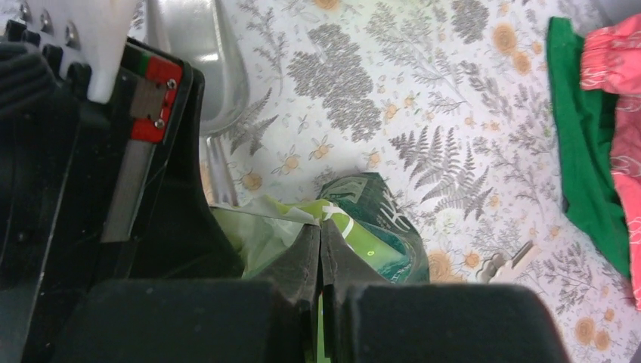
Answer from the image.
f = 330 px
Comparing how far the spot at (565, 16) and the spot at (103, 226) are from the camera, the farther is the spot at (565, 16).
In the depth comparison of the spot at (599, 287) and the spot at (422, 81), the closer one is the spot at (422, 81).
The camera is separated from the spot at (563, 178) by 452 millimetres.
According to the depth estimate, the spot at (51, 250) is 71 millimetres from the camera.
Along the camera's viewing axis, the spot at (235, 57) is 317 millimetres out.
